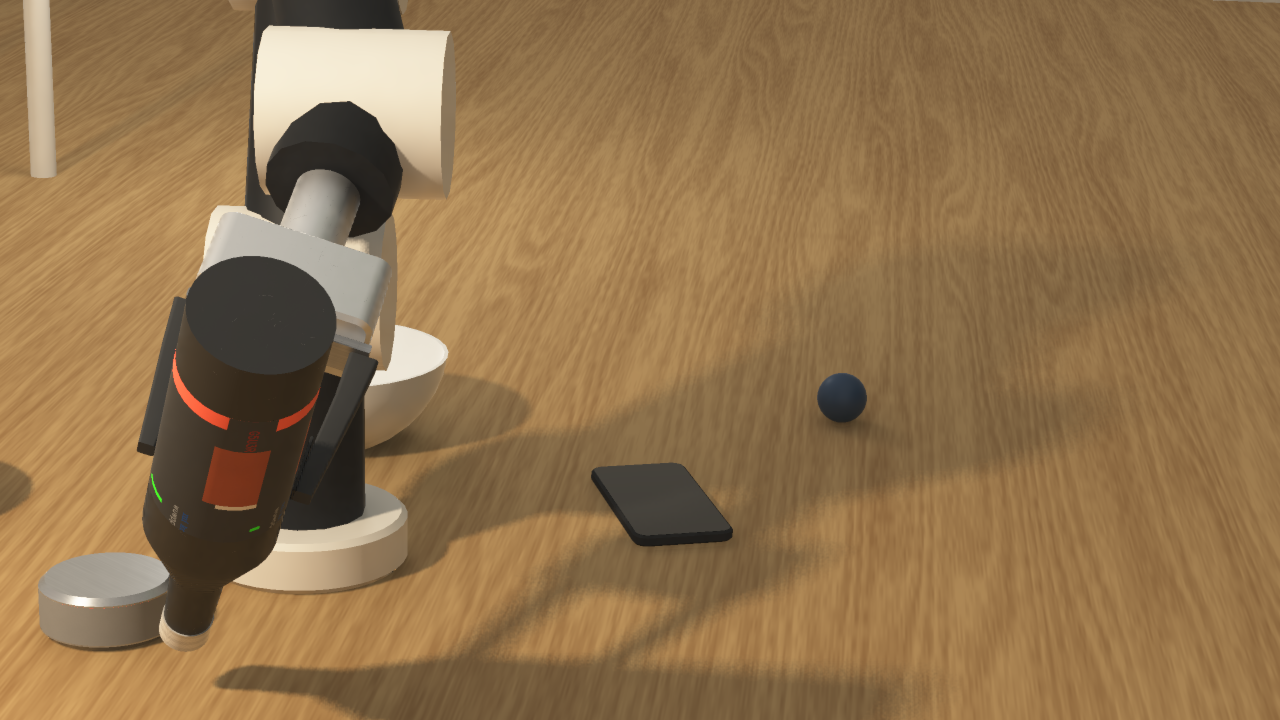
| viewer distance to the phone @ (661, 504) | 1.8 m. |
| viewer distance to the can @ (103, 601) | 1.5 m. |
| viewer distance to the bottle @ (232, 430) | 1.3 m. |
